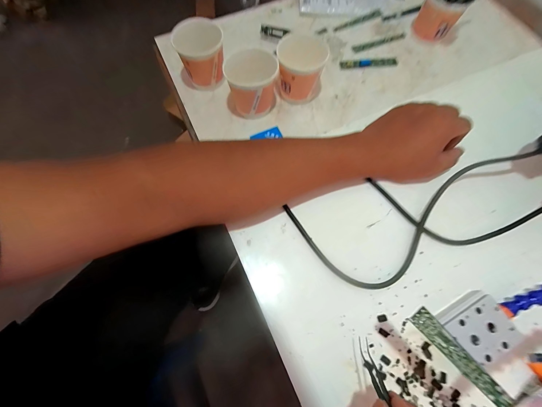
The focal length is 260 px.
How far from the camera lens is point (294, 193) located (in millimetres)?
306

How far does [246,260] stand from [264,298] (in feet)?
0.154

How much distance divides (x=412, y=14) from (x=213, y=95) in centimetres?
38.8

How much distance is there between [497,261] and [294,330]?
0.252 meters

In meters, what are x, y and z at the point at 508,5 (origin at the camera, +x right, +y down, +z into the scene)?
(0.473, -0.394, 0.525)

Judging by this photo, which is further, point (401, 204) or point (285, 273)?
point (401, 204)

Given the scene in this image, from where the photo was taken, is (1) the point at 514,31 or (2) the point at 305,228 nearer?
(2) the point at 305,228

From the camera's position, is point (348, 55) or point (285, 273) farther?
point (348, 55)

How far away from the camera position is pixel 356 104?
1.335 feet

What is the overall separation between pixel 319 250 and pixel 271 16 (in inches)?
16.94

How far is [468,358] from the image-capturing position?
189mm

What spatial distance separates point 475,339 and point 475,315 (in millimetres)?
23

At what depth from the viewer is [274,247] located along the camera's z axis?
12.33 inches

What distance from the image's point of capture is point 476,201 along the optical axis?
0.337 metres

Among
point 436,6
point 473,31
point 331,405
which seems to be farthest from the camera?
point 473,31

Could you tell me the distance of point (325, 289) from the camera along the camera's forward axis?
29.8 cm

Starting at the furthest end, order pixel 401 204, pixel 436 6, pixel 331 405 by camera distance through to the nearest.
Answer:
pixel 436 6 > pixel 401 204 > pixel 331 405

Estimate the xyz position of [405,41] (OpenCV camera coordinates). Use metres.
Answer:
(0.231, -0.278, 0.455)

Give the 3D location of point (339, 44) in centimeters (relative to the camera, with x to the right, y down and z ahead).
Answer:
(11.7, -27.1, 45.1)

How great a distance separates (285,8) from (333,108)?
23.6cm

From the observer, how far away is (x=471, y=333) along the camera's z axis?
0.866 ft

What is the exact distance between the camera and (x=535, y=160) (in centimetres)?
36.4

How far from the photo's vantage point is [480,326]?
0.874 feet
